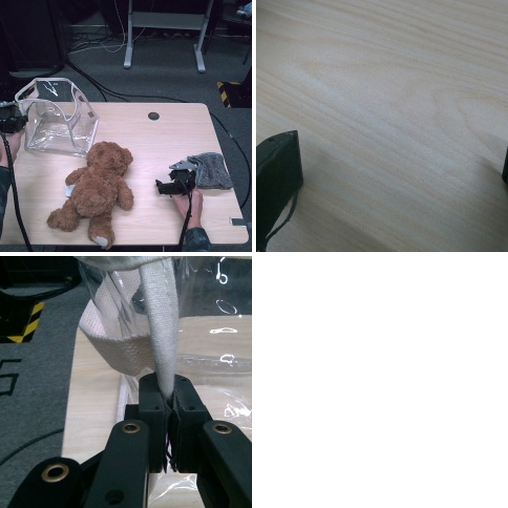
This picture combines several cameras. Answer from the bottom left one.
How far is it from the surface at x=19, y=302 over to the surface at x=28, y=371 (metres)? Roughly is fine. 0.55
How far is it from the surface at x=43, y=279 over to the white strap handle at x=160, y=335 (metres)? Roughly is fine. 1.66
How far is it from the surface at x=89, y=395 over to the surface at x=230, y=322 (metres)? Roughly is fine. 0.24
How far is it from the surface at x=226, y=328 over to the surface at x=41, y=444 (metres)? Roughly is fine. 0.81
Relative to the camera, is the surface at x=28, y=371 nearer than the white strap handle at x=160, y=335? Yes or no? no
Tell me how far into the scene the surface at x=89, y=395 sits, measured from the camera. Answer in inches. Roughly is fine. 11
